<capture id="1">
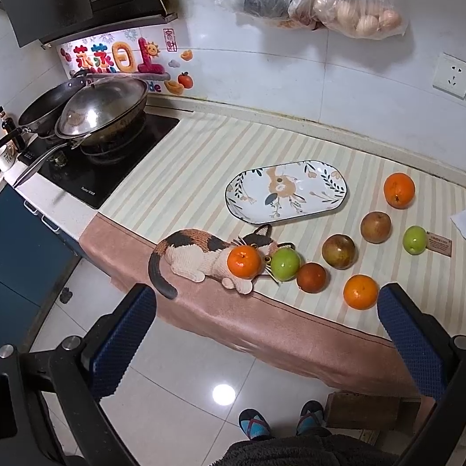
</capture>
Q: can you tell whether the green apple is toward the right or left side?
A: Right.
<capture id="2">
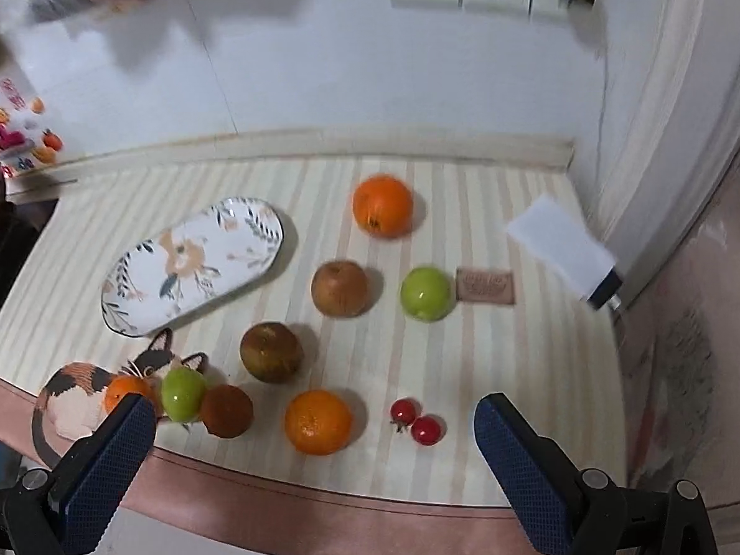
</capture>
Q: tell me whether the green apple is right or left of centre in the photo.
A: Left.
